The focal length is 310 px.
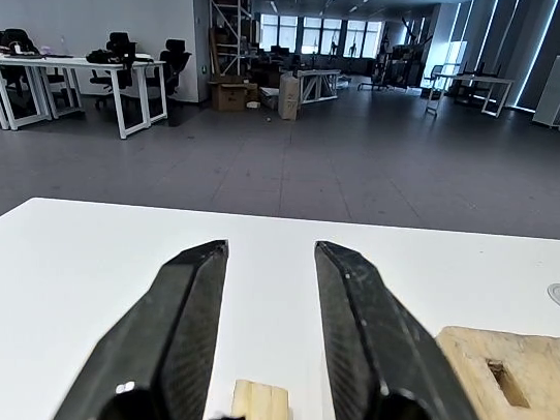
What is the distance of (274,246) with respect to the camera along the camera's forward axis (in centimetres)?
38.1

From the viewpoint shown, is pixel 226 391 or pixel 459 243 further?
pixel 459 243

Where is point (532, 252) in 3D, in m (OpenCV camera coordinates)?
(0.332, 0.057, 0.410)

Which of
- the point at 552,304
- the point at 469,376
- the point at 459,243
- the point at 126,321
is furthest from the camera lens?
the point at 459,243

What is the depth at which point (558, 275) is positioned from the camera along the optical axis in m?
0.368

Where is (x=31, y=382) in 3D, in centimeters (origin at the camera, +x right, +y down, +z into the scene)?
(-17.6, 12.2, 21.1)

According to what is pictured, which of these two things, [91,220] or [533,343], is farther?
[91,220]

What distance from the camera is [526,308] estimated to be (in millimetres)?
314

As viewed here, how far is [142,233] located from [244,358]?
0.743 ft

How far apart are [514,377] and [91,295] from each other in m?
0.353

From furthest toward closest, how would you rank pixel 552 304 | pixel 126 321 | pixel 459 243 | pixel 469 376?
1. pixel 459 243
2. pixel 552 304
3. pixel 469 376
4. pixel 126 321

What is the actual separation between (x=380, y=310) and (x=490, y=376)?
0.723 feet

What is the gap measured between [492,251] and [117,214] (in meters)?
0.501

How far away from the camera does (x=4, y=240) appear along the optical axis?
357mm

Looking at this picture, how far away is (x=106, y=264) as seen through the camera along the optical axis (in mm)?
333

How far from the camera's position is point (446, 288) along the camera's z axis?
1.095 feet

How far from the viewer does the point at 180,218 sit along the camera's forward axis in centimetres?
42.6

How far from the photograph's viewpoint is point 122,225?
15.94 inches

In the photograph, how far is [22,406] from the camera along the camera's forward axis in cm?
19.6

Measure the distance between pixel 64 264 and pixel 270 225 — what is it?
9.40 inches

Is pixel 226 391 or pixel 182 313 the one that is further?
pixel 226 391

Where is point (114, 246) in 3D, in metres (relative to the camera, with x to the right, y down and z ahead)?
(-0.192, 0.043, 0.361)

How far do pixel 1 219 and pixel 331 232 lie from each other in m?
0.423
